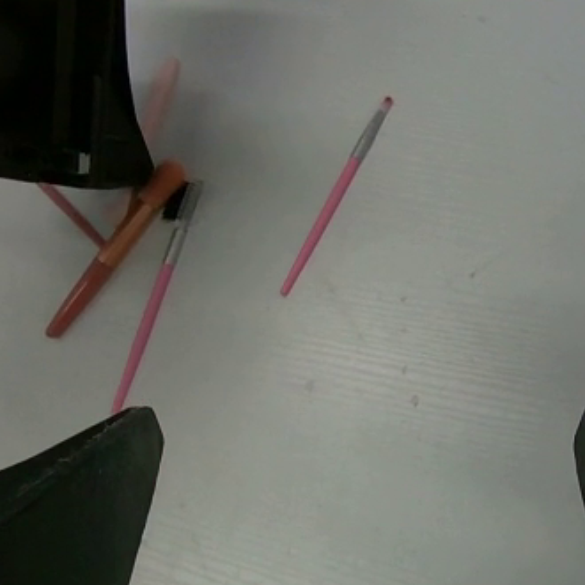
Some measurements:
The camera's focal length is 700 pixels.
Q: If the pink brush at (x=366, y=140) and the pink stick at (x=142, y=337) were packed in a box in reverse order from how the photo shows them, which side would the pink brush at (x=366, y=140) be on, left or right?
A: left
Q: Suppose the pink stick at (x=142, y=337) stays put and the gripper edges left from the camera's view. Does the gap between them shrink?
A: yes
